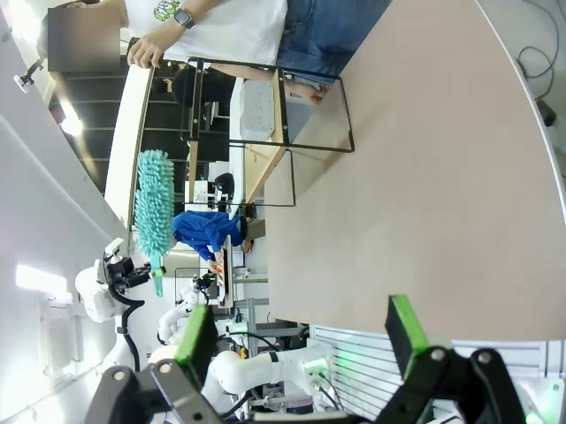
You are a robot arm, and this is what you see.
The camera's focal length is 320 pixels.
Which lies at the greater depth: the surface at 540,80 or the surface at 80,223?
That's the surface at 80,223.
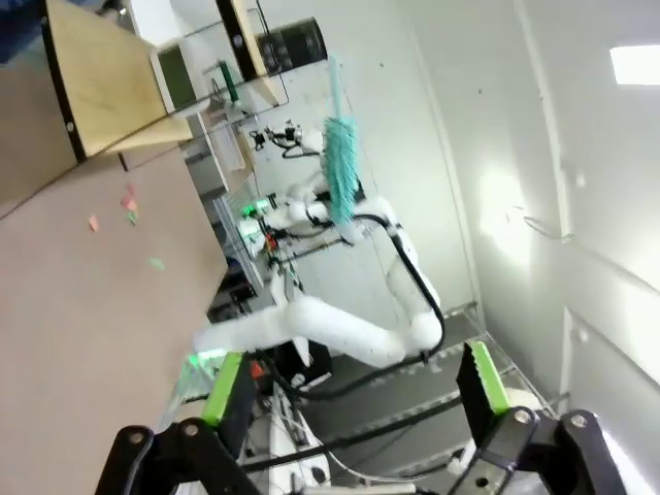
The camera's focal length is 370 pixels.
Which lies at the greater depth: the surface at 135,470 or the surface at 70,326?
That's the surface at 70,326.
